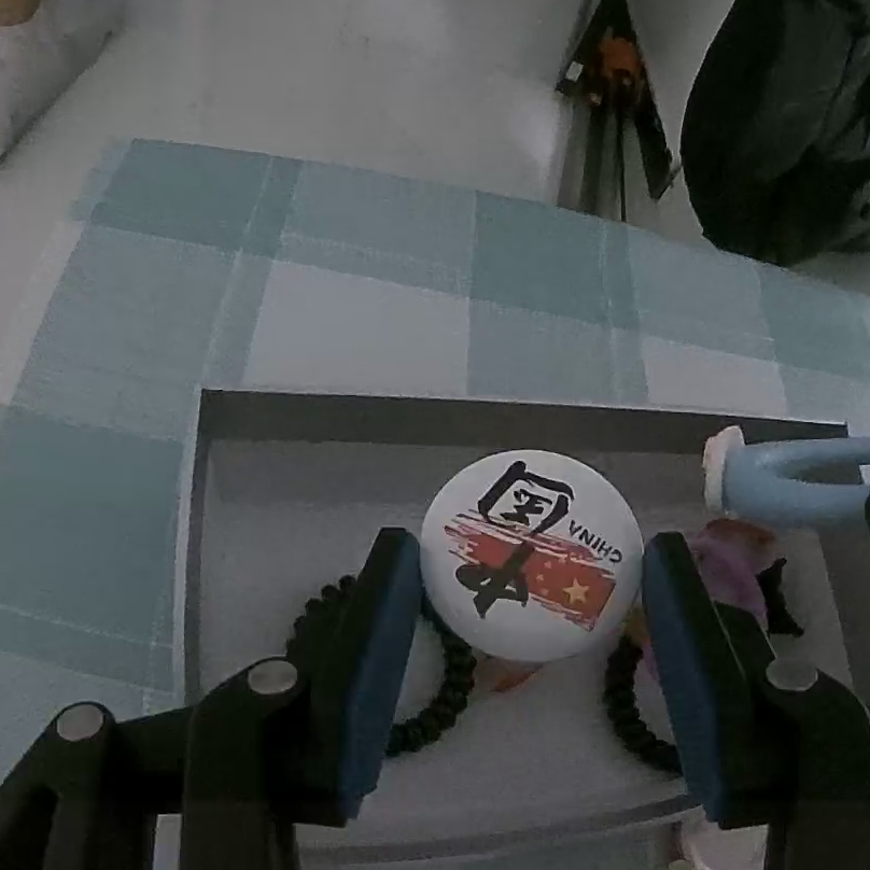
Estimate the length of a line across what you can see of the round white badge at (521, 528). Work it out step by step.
Real size ≈ 4.1 cm
Opposite edges: (495, 453), (566, 659)
Apparent size = √((566 - 495)² + (659 - 453)²) = 218 px
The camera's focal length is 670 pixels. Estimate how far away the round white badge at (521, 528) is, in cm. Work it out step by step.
Depth = focal length · real size / apparent size = 670 · 4.1 / 218 = 12.6 cm
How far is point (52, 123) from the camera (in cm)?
67.9
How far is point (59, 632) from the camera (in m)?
0.135
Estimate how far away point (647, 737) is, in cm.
17.3
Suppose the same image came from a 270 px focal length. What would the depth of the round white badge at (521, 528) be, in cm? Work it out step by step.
Depth = focal length · real size / apparent size = 270 · 4.1 / 218 = 5.1 cm
